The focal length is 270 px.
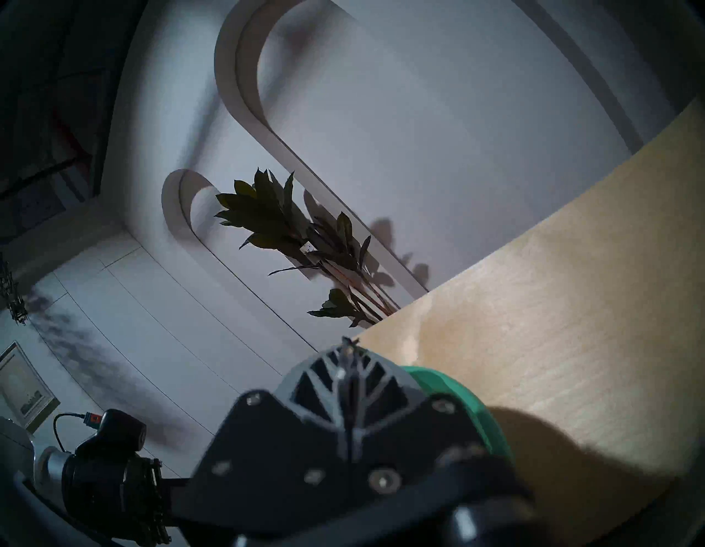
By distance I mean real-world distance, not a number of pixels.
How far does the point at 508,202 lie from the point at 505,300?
1.28 metres

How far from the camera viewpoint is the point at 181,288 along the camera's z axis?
2426mm

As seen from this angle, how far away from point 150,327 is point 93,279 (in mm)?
658

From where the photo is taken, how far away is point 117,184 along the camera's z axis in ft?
6.97

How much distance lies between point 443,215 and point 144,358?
244.0 centimetres

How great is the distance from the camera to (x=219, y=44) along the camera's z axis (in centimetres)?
124.6

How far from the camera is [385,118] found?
4.404ft

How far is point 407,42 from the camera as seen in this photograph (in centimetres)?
98.6

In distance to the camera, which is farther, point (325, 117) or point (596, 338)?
point (325, 117)

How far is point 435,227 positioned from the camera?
60.71 inches

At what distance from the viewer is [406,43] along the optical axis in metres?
0.99

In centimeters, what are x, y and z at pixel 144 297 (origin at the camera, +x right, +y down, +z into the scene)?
(-179.4, 21.3, 217.1)

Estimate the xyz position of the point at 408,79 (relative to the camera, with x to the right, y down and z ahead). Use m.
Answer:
(0.292, -0.944, 1.206)

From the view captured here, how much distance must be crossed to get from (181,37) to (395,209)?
1.67m

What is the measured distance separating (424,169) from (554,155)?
61.8 centimetres

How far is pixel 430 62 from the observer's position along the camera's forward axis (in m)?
1.00

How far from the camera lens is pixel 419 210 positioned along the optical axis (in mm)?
1526

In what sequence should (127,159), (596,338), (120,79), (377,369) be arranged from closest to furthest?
(377,369)
(596,338)
(120,79)
(127,159)

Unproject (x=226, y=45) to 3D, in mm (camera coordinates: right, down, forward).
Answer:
(-696, -1298, 1294)

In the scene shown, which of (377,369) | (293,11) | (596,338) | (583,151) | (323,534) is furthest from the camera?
(293,11)

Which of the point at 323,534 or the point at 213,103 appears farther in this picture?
the point at 213,103

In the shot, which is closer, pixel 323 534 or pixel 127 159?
pixel 323 534

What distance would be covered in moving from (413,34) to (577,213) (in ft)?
3.72
